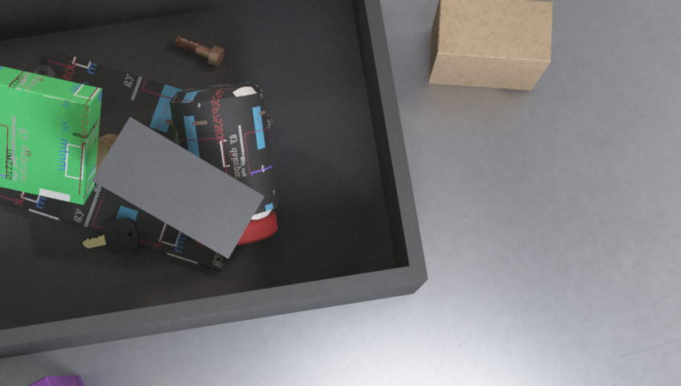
Query: What's nearer the camera in this picture, the block at (177, 187) or the key at (117, 236)?
Result: the block
Query: What depth would a depth sensor at the camera report for the box at (491, 43)?
Result: 0.664 meters
Query: Give me the depth of the point at (630, 26).
Result: 0.742 meters
Query: How far from the camera would you say the bolt at (202, 51) is?
Result: 0.723 meters
Query: Please report the distance between the lens and the point at (502, 7).
Result: 0.669 meters
Query: How far is it from the box at (491, 43) over to the block at (177, 187)?
Result: 0.252 meters
